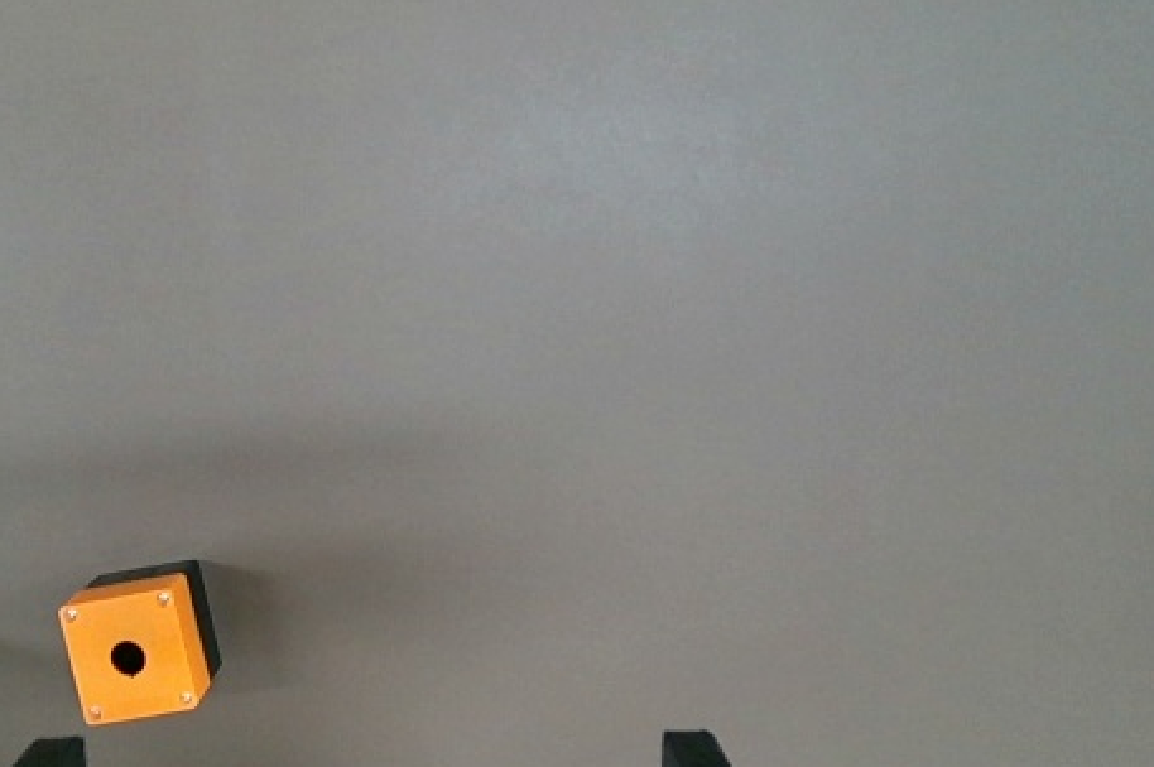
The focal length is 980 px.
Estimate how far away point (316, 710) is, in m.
0.664
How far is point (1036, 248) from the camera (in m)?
0.607
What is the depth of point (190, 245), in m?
0.622
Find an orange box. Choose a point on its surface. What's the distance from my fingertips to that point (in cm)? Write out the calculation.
Where the fingertips would meet: at (376, 748), depth ≈ 16.4 cm
Orange box: at (140, 634), depth ≈ 59.6 cm
Forward = object depth - fingertip depth = 59.6 - 16.4 = 43.2 cm
Right of the fingertips ≈ -17.3 cm
Down from the fingertips ≈ 8.8 cm
Straight-line distance = sqrt(forward^2 + right^2 + down^2) = sqrt(43.2^2 + (-17.3)^2 + 8.8^2) = 47.4 cm
